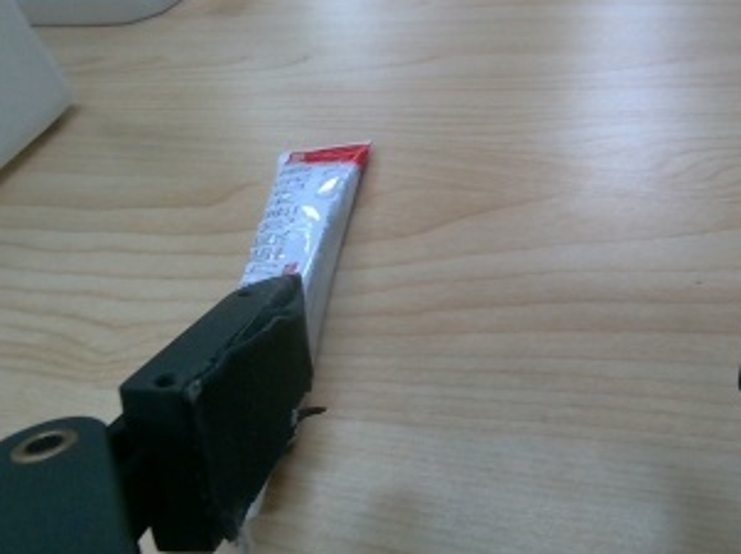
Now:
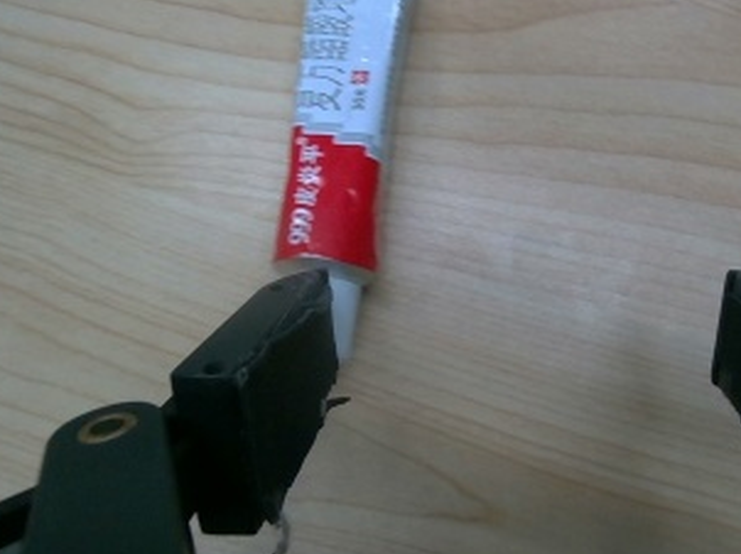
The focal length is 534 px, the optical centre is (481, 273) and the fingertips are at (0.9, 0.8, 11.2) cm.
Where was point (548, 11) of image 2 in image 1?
[453, 215]
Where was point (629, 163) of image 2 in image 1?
[531, 310]
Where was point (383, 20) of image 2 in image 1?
[314, 230]
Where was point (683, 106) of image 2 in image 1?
[572, 262]
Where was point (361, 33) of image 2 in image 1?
[295, 241]
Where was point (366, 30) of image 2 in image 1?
[298, 239]
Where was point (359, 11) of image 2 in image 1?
[294, 226]
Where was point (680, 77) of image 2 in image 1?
[566, 242]
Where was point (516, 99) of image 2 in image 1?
[430, 278]
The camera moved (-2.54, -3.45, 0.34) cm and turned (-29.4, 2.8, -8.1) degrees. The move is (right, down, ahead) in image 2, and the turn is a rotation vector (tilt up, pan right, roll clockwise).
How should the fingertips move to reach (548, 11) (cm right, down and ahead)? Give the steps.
Same point in image 1: (453, 215)
Lens distortion: small
Corrected for the turn = (453, 215) rotated by (29.4, -2.8, 8.1) degrees = (450, -116)
Disparity in y = -116 - 11 = -127 px
Pixels from centre = -116 - 273 = -389 px
Depth = (focal length * move down - pixels from centre * move ahead) / disparity = (534 * (-3.45) - (-389) * 0.34) / (-127) = (-1842.3 - (-132.26)) / (-127) = -1710.04 / (-127) = 13.5 cm
Right of the camera = (x - centre x) * depth / focal length = (548 - 481) * 13.5 / 534 = 1.7 cm
Down from the camera = (y - centre y) * depth / focal length = (11 - 273) * 13.5 / 534 = -6.6 cm
Offset = (right, down, depth) - fingertips = (1.7, -6.6, 13.5) - (0.9, 0.8, 11.2) = (0.8, -7.4, 2.3) cm
Is that point where the fingertips would close? no
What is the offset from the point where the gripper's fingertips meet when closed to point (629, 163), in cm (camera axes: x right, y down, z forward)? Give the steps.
Same point in image 1: (531, 310)
Lens distortion: small
Corrected for the turn = (531, 310) rotated by (29.4, -2.8, 8.1) degrees = (523, 26)
Disparity in y = 26 - 163 = -137 px
Pixels from centre = 26 - 273 = -247 px
Depth = (focal length * move down - pixels from centre * move ahead) / disparity = (534 * (-3.45) - (-247) * 0.34) / (-137) = (-1842.3 - (-83.98)) / (-137) = -1758.32 / (-137) = 12.8 cm
Right of the camera = (x - centre x) * depth / focal length = (629 - 481) * 12.8 / 534 = 3.5 cm
Down from the camera = (y - centre y) * depth / focal length = (163 - 273) * 12.8 / 534 = -2.6 cm
Offset = (right, down, depth) - fingertips = (3.5, -2.6, 12.8) - (0.9, 0.8, 11.2) = (2.6, -3.4, 1.6) cm
Is that point where the fingertips would close? no
